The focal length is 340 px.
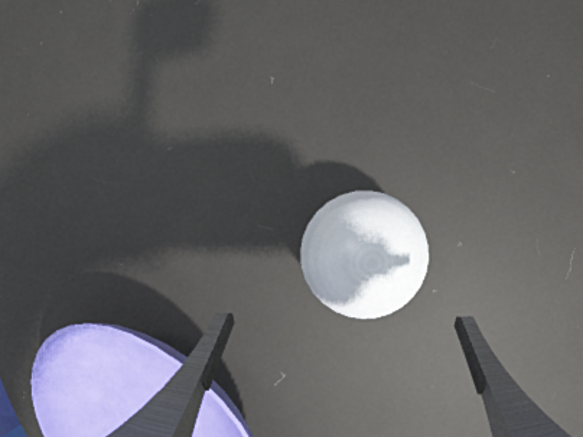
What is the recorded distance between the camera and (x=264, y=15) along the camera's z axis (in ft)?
0.704

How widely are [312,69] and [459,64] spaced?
0.102 meters

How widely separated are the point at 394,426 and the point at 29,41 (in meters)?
0.468

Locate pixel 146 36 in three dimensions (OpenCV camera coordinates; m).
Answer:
(-0.117, -0.138, 0.225)

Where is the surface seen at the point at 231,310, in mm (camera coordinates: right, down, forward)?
(-40, 60, 218)

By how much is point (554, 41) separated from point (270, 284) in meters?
0.289

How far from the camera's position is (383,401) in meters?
0.207

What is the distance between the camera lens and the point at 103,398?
0.226 m

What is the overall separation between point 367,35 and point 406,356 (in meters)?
0.220

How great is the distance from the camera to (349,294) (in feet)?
0.486

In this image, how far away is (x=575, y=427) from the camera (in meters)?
0.187

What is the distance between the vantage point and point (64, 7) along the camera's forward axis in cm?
23.7

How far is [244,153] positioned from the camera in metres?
0.216

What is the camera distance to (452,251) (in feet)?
0.661
